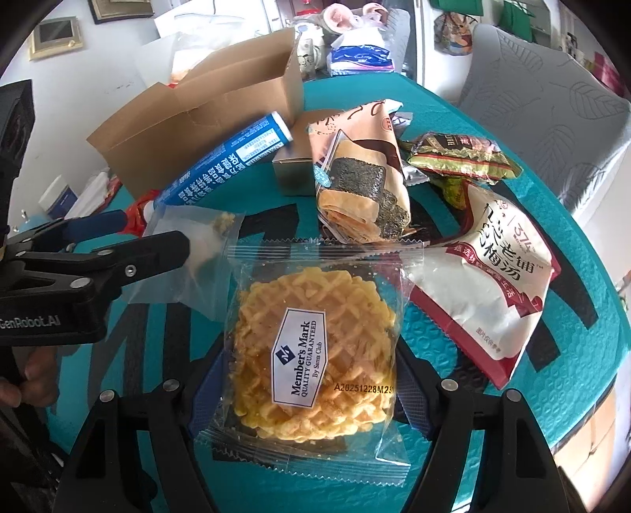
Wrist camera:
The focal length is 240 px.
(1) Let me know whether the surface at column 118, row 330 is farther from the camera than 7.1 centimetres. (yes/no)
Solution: Yes.
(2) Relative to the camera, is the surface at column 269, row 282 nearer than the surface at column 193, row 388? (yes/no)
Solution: No.
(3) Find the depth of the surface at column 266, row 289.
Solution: Roughly 10.9 centimetres.
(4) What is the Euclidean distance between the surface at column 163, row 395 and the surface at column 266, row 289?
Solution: Roughly 6.4 centimetres.
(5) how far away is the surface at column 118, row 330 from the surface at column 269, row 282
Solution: Roughly 15.4 centimetres.
